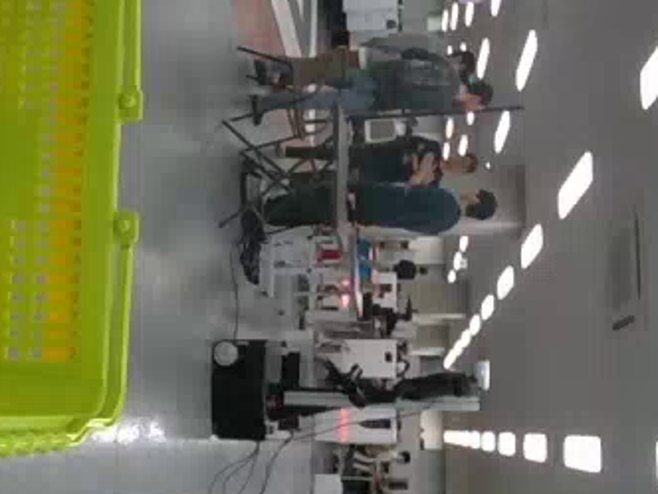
Q1. Which is farther out, the surface at (88,18) or the surface at (365,211)? Answer in a sentence.
A1. That would be the surface at (365,211).

Q2. Which is farther out, the surface at (651,235) or the surface at (157,30)? Answer in a sentence.
A2. That would be the surface at (651,235).

Q3. Which is farther out, the surface at (4,407) or the surface at (185,102)? Answer in a sentence.
A3. That would be the surface at (185,102).

Q4. What is the depth value of the surface at (433,471) in feet? Tell me briefly.
A4. 30.4 feet.

Q5. How far is the surface at (651,235) located from the surface at (157,30) in feet? Answer in a sentence.
A5. That's roughly 11.2 feet.

Q6. how far away is the surface at (365,211) from the surface at (185,102)
(in feet) Tell me briefly.
A6. approx 7.5 feet

Q7. I want to know how far the surface at (88,18) is from the surface at (433,471). (in feet) Tell me briefly.
A7. Around 30.4 feet.

